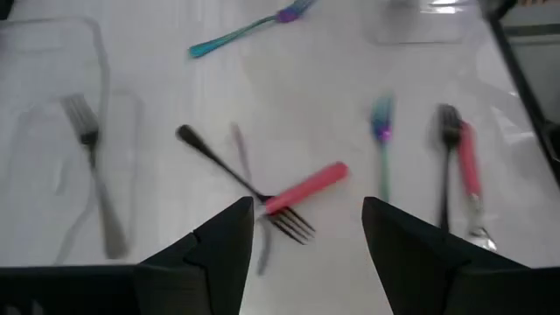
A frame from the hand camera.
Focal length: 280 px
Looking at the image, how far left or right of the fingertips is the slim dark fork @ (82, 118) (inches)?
Left by 10.2in.
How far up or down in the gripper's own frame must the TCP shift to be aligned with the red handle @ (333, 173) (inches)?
Down by 2.4in.
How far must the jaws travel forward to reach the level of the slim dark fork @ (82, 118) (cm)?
24.7cm.
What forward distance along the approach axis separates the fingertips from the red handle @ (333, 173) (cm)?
18.2cm.
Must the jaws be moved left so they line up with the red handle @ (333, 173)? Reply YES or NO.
NO.
